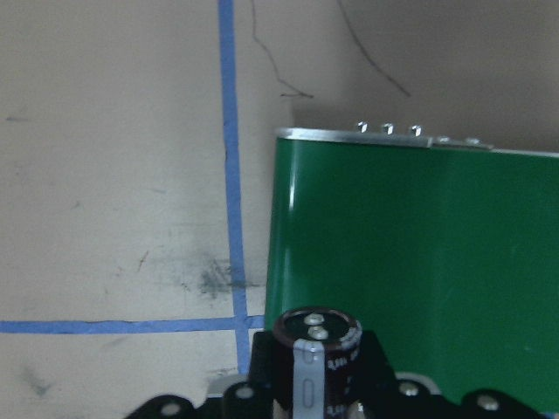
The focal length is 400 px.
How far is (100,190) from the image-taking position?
0.288 m

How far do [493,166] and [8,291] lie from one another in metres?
0.343

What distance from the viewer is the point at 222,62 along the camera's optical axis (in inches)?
10.61

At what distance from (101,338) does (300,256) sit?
18.8 cm

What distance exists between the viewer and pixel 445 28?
0.263 metres

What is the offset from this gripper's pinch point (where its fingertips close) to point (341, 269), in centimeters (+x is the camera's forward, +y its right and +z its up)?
(6.4, 2.0, 2.5)

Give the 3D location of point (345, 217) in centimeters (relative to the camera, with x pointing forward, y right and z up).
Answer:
(21.9, 3.4, -0.5)

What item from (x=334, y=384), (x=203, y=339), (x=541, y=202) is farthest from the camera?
(x=203, y=339)

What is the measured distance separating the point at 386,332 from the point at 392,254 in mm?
46

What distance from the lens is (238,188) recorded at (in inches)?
11.25

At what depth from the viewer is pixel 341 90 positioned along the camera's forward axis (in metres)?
0.272

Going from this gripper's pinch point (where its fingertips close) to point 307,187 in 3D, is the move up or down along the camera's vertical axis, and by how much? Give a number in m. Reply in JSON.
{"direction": "up", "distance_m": 0.070}

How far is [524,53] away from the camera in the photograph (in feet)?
0.872

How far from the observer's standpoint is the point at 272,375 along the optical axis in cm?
13.5

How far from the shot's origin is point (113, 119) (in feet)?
0.912

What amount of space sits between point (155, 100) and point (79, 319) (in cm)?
17.6

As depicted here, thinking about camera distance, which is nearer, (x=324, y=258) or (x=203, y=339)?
(x=324, y=258)

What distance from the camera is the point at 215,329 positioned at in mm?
308

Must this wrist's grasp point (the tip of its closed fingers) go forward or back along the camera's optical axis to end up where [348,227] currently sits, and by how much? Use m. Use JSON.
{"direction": "forward", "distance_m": 0.060}

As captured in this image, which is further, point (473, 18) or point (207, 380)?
point (207, 380)

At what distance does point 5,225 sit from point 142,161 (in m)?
0.114

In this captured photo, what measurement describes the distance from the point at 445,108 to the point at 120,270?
0.847ft

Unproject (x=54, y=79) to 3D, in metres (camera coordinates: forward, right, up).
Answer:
(0.273, -0.155, 0.088)

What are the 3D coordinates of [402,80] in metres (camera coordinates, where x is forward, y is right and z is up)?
(0.270, 0.080, 0.086)

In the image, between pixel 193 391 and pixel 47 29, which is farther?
pixel 193 391

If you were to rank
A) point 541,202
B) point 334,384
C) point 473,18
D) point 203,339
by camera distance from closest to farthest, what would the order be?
point 334,384
point 541,202
point 473,18
point 203,339

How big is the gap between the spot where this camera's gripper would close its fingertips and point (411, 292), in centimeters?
9.0
